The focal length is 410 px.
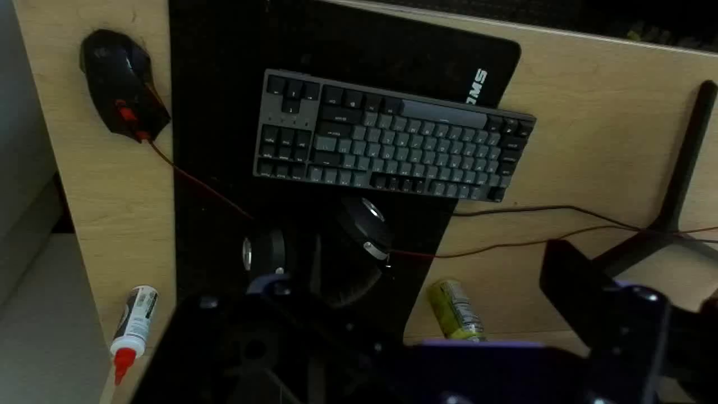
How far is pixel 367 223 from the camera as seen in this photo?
0.50 metres

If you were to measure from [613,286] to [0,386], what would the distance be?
1271 millimetres

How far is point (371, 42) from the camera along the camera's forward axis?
467mm

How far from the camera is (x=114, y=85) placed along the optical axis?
420mm

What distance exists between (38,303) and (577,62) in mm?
1365

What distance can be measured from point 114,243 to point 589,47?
0.67 meters

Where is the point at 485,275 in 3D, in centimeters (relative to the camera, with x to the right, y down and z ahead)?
(21.9, 12.7, 72.5)

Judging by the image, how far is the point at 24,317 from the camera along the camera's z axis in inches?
42.29

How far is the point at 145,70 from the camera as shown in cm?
42.9

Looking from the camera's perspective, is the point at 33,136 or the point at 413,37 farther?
the point at 33,136

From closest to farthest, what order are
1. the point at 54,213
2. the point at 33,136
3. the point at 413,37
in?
the point at 413,37 → the point at 33,136 → the point at 54,213

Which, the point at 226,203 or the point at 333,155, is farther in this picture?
the point at 226,203

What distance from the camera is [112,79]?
1.368ft

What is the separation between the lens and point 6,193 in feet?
3.00

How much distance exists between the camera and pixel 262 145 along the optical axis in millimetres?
475

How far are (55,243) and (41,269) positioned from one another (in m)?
0.11

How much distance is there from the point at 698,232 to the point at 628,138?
0.31 metres

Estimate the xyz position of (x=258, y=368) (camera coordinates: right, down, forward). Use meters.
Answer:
(-0.029, 0.046, 0.115)

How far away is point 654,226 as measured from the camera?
72.3 cm

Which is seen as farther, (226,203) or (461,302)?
(461,302)

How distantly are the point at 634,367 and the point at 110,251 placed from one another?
634mm

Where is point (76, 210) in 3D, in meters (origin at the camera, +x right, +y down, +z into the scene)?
(-0.364, 0.008, 0.526)

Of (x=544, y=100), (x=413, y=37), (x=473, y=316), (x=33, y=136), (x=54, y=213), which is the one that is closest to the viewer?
(x=413, y=37)
